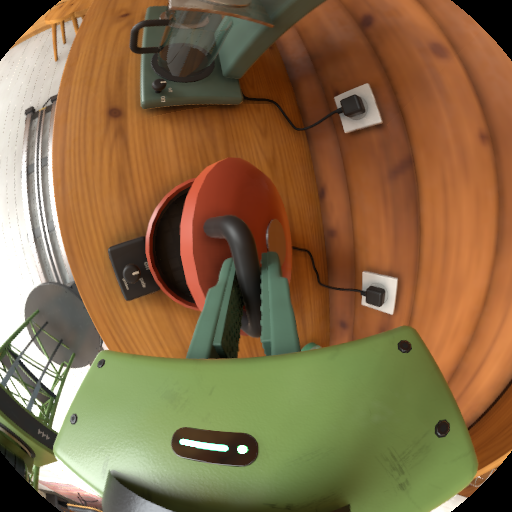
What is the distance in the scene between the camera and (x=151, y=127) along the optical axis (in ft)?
0.75

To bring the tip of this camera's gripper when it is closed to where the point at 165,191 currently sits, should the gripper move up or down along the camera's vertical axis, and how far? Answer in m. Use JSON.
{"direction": "up", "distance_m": 0.099}

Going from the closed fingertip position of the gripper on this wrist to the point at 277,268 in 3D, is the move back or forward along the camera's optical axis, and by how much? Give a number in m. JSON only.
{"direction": "back", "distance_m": 0.040}

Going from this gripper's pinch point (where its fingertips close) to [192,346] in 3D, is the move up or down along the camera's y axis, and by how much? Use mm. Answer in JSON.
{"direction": "down", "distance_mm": 34}

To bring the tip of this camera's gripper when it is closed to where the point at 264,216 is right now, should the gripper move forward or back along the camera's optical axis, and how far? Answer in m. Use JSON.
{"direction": "forward", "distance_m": 0.038}

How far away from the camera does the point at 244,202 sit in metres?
0.16

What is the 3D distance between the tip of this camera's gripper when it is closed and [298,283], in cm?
30.0

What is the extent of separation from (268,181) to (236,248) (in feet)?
0.47

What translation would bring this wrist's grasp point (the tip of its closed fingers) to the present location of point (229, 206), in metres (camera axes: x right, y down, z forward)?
(-0.018, -0.038, -0.005)

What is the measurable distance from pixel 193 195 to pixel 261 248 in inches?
2.96

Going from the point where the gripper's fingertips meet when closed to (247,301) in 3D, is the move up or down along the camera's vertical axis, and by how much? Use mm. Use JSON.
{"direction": "down", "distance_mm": 24}

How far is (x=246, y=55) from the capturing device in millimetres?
183

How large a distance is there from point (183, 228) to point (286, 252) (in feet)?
0.46

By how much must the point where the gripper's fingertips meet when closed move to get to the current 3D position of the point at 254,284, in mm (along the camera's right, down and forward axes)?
(1, 14, -43)

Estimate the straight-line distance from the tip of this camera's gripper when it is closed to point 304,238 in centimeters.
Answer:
29.2

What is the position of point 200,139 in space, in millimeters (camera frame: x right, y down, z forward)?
(-92, -193, 273)

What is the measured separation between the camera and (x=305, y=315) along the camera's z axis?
0.45 metres

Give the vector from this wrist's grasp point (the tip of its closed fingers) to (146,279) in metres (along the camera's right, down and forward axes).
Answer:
(-0.147, 0.031, 0.086)

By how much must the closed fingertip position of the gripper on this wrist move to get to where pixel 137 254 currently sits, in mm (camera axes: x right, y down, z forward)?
(-155, -3, 77)

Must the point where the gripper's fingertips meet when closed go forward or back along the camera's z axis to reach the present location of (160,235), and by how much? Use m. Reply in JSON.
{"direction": "forward", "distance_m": 0.091}
